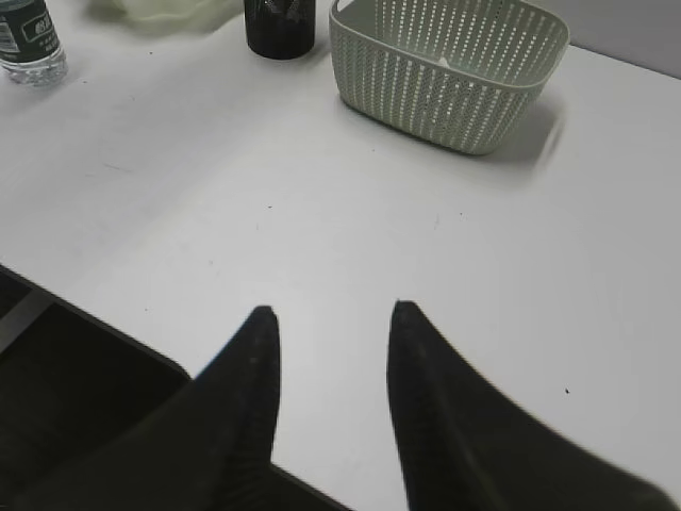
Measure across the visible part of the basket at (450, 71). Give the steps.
Real span ≈ 19.6 cm
Opposite edges: (335, 77), (548, 77)
Apparent span = 548 - 335 = 213 px
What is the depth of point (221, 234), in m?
0.420
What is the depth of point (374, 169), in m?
0.478
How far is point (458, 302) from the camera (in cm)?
39.4
